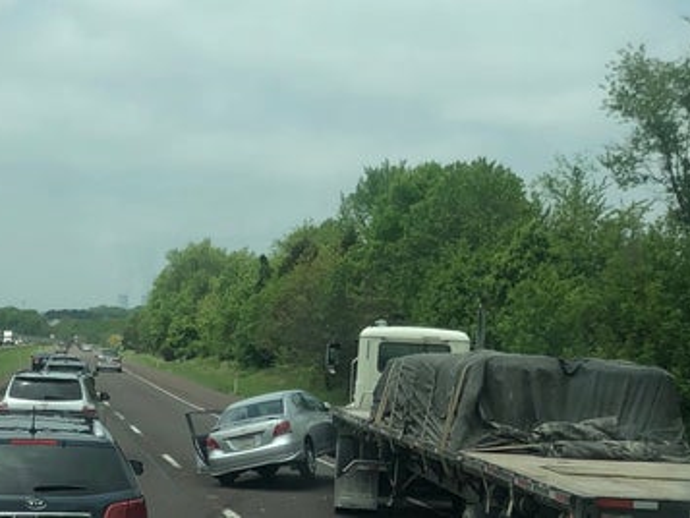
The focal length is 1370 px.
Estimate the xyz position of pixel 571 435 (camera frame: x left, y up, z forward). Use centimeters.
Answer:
(-210, -165, 1261)

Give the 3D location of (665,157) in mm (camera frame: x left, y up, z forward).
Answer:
(-10269, 3254, 43270)

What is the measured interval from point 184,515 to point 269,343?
155ft

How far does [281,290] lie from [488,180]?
631 inches

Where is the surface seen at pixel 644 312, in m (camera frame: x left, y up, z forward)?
(-5.19, -0.92, 23.46)

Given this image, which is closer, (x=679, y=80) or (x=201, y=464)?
(x=201, y=464)

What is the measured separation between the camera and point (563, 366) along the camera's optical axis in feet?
44.1

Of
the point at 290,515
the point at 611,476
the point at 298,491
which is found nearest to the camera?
the point at 611,476

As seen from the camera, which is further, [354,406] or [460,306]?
[460,306]

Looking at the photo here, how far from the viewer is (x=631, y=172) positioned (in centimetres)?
4375

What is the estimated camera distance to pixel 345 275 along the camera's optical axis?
5483 cm

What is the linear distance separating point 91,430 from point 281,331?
48.1 metres

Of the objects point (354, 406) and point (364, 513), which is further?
point (354, 406)

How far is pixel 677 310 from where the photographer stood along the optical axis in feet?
76.9

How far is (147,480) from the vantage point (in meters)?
22.4

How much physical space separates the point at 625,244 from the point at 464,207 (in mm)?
17236

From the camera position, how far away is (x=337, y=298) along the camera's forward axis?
173 ft

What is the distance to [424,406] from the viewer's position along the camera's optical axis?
597 inches

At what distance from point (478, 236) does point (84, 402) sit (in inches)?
967

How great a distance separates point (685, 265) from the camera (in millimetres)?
23719

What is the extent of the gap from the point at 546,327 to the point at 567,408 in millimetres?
14588

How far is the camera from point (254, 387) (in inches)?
2571

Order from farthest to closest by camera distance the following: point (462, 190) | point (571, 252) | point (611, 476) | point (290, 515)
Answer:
1. point (462, 190)
2. point (571, 252)
3. point (290, 515)
4. point (611, 476)
